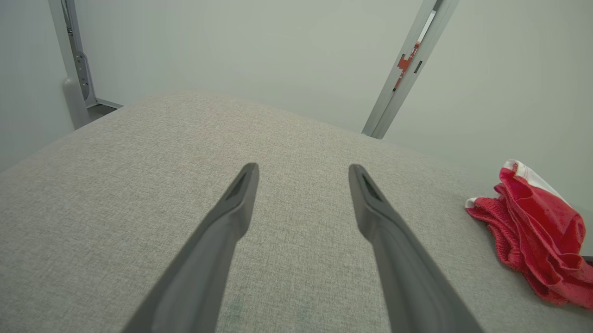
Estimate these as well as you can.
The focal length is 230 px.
<question>From this vantage point, how far off is the spot at pixel (163,190)? A rough figure will do.</question>
<answer>21 centimeters</answer>
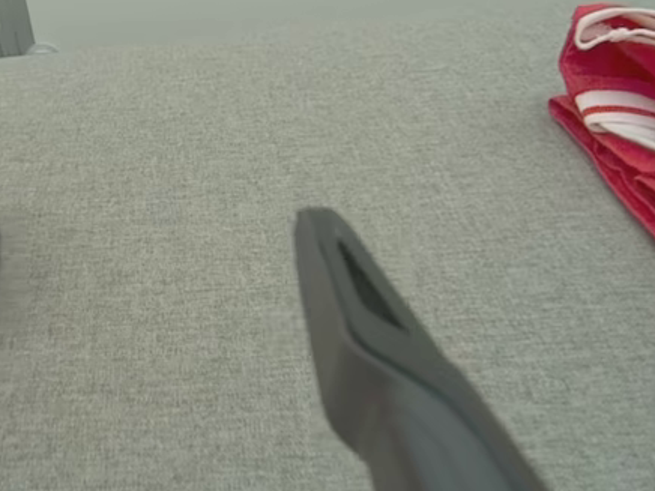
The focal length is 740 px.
<question>From this vantage point, how far off is the spot at pixel (78,218)? A rough figure will do.</question>
<answer>27 centimeters</answer>
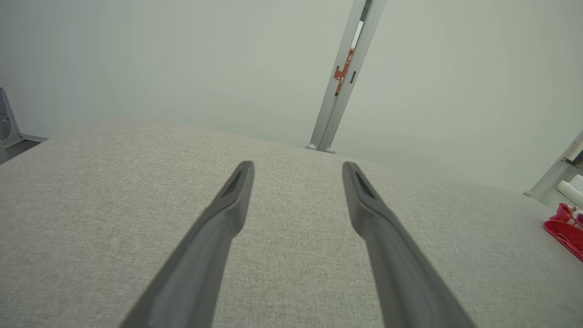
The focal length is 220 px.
<question>From this vantage point, how far off is the spot at pixel (442,137)? A rough figure will do.</question>
<answer>79 centimeters</answer>
